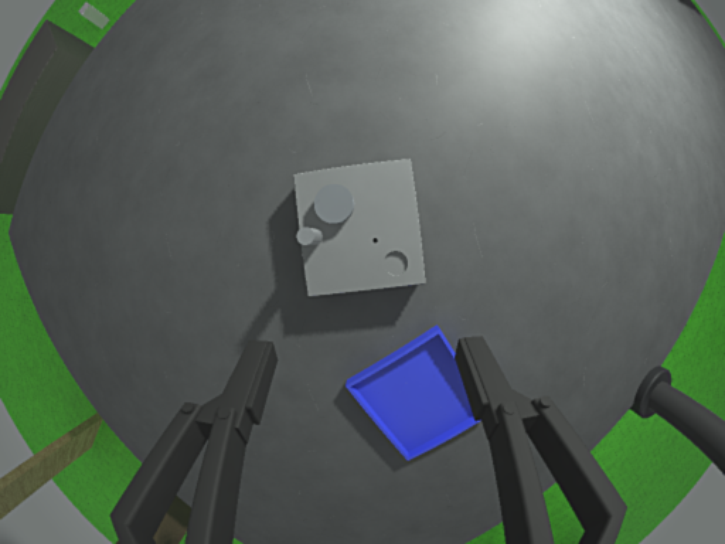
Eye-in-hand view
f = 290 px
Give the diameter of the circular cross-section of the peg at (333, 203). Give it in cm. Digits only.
3.5
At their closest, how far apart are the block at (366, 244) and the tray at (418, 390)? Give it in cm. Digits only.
5.0
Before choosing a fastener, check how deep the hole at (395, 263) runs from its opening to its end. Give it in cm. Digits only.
0.3
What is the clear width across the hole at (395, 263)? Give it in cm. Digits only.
2.2
